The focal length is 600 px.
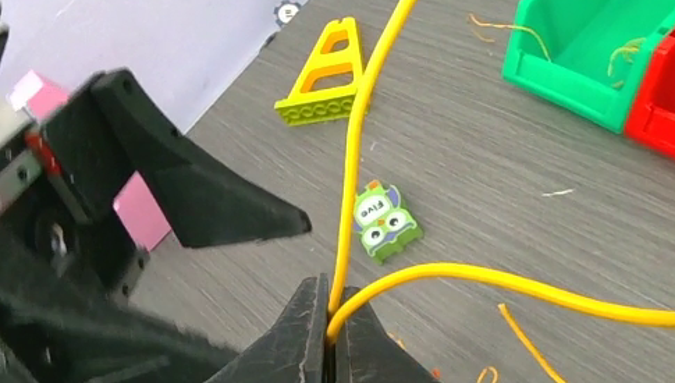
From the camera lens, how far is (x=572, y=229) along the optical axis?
46.0 cm

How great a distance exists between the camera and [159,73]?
2.498 feet

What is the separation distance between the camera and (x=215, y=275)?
594 millimetres

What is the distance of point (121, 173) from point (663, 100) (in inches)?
14.99

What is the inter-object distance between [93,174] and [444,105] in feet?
1.248

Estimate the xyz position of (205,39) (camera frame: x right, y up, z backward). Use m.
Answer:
(-0.169, 0.194, -0.786)

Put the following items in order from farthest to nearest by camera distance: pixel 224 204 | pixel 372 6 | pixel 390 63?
pixel 372 6 → pixel 390 63 → pixel 224 204

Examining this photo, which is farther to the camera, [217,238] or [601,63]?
[601,63]

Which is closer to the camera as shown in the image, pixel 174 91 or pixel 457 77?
pixel 457 77

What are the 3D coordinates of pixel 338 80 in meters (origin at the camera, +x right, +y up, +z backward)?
(0.002, 0.120, -0.663)

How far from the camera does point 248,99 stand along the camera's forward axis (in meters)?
0.720

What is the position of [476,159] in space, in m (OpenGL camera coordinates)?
(0.123, 0.028, -0.533)

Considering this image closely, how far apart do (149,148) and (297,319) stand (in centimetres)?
20.7

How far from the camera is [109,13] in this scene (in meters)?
0.692

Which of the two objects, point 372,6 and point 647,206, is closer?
point 647,206

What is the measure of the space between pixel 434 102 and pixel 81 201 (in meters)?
0.393

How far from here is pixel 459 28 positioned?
63.0 cm

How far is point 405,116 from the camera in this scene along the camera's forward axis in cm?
59.7

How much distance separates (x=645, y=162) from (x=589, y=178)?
0.138 ft

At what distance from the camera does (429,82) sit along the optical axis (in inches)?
23.90

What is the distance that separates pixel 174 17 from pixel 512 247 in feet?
1.646

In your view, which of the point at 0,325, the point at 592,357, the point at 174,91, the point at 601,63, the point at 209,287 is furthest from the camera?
the point at 174,91

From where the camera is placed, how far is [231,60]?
31.90 inches
